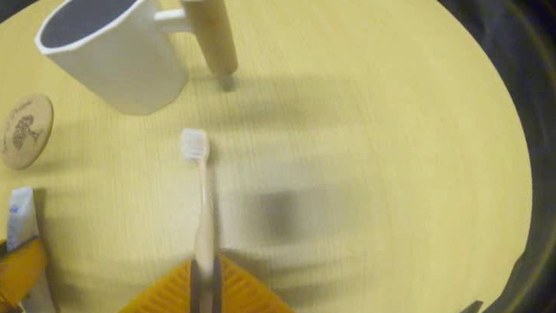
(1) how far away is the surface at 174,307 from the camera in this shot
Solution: 8.0 cm
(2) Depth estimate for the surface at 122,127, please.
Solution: 16.6 cm
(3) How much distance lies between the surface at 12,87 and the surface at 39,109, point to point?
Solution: 10.2 cm
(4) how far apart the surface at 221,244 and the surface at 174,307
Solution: 7.7 cm
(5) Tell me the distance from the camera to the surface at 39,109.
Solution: 15.2 cm
